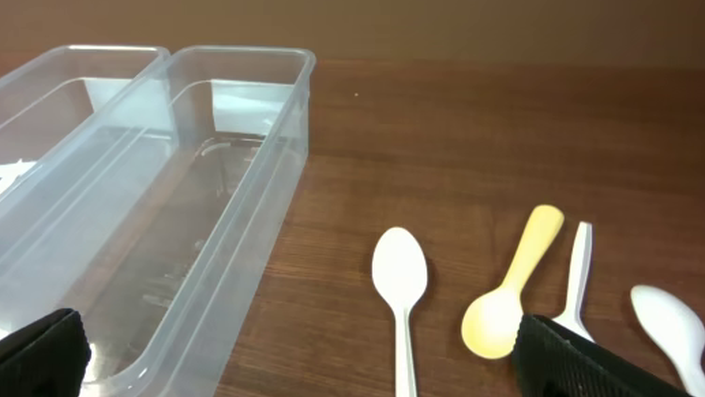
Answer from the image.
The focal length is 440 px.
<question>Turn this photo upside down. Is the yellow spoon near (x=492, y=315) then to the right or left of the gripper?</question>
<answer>left</answer>
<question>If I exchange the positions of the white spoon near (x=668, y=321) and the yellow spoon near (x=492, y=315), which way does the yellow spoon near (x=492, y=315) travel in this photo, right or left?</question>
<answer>right</answer>
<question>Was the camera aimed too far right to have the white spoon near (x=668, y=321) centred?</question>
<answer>no</answer>
